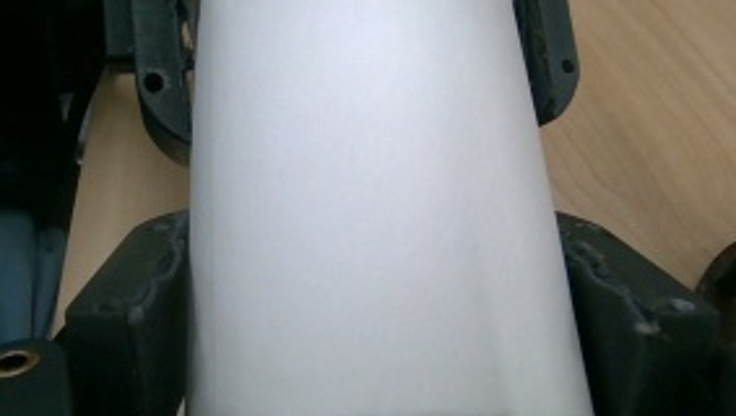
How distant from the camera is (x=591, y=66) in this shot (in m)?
0.320

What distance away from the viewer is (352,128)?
67mm

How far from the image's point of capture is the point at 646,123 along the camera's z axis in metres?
0.287

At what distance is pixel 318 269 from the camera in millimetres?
60

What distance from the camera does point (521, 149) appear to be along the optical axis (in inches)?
3.02

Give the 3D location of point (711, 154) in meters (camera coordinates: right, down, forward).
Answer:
(0.154, -0.024, 0.270)

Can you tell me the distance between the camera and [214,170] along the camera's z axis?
73 mm

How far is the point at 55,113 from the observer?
0.369 meters

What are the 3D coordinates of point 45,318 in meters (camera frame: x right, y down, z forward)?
(-0.145, 0.050, 0.239)

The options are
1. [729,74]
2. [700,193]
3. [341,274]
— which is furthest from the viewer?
[729,74]

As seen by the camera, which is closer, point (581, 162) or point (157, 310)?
point (157, 310)

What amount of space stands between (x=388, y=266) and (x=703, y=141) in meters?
0.266

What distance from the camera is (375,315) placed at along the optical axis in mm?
58

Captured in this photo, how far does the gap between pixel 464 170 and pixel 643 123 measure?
0.832 ft

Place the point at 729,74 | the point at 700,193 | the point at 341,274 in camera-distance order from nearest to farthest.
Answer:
the point at 341,274 < the point at 700,193 < the point at 729,74

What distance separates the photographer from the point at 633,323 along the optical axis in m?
0.068

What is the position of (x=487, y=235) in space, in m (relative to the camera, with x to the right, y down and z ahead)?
(0.013, 0.003, 0.066)

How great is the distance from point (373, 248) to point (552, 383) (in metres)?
0.025

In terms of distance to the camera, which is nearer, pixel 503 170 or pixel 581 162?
pixel 503 170

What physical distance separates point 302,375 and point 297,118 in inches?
1.19

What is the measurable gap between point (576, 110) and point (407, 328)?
0.267m

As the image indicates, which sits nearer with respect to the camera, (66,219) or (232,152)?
(232,152)
